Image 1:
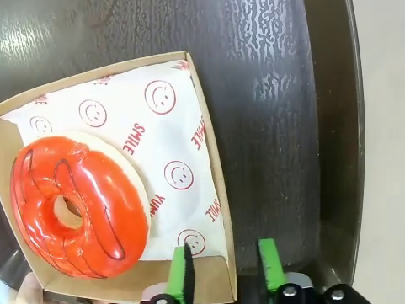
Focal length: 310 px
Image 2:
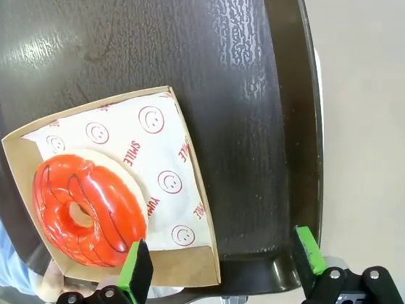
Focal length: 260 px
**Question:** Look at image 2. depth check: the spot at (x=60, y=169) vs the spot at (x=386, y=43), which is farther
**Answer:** the spot at (x=386, y=43)

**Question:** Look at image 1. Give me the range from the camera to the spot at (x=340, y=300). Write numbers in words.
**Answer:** nine centimetres

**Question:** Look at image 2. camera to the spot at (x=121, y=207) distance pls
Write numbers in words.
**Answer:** fifteen centimetres

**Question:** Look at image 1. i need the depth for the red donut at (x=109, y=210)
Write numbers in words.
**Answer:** fifteen centimetres

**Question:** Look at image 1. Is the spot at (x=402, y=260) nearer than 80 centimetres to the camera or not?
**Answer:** yep

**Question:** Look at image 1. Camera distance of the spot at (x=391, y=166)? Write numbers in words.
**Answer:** thirty-eight centimetres

